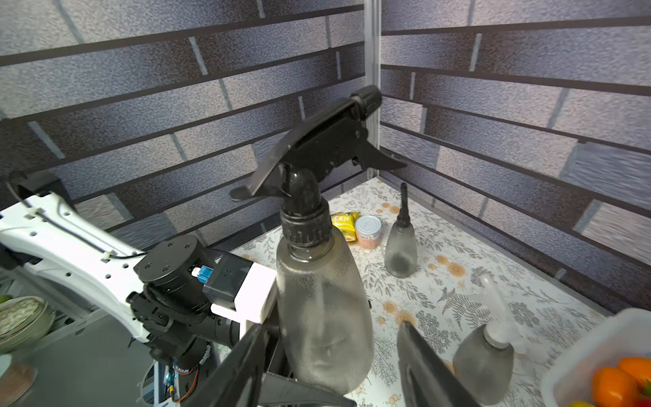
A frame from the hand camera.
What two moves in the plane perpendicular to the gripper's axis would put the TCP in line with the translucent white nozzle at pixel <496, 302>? Right: 23.3cm; down: 16.8cm
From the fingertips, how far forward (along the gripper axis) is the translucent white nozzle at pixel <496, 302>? Around 16.9cm
